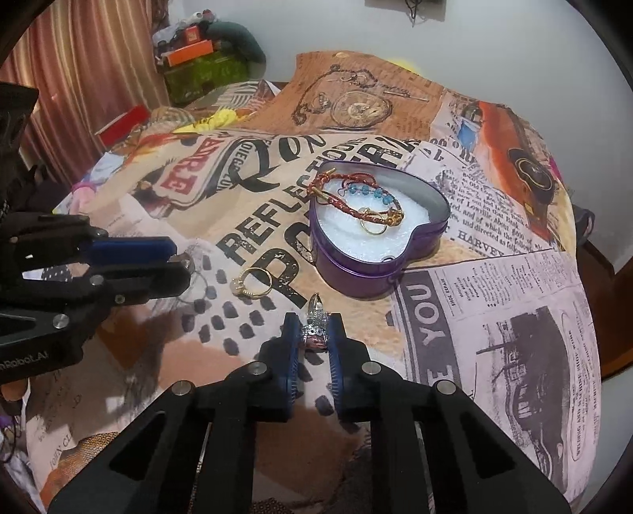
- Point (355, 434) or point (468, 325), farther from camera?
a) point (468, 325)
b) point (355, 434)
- a
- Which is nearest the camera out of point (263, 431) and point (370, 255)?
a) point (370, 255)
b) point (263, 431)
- b
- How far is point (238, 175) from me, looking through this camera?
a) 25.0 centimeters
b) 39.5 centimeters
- a
